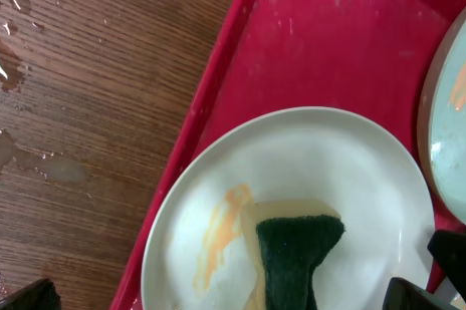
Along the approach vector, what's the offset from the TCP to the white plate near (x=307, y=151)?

11.0 cm

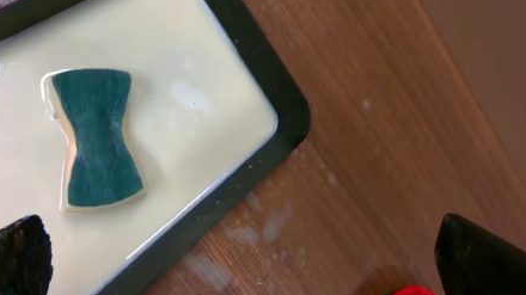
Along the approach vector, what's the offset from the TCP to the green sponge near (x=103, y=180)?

12.4 cm

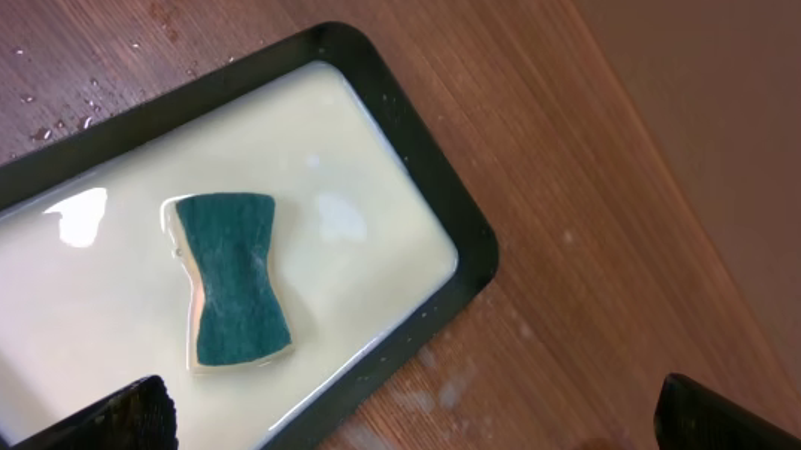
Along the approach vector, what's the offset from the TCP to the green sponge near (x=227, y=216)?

15.5 cm

